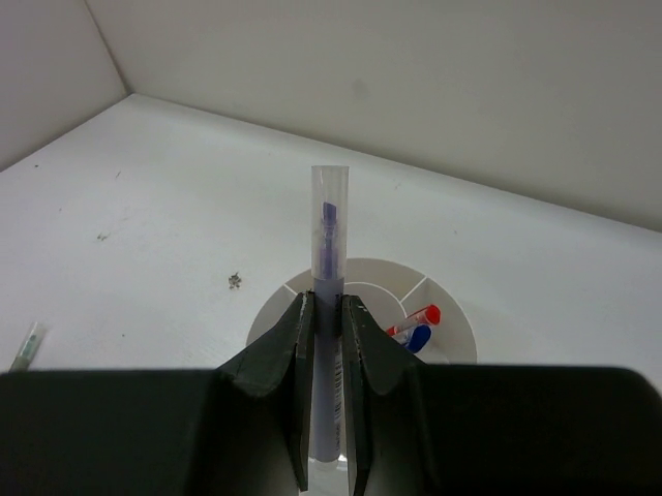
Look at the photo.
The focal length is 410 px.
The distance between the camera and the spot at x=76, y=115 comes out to 71.9 cm.
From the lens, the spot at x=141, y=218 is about 51.9 cm away.
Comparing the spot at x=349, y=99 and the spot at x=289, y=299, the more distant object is the spot at x=349, y=99.
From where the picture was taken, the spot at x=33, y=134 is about 67.1 cm away.
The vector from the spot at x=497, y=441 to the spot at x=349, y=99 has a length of 54.1 cm.
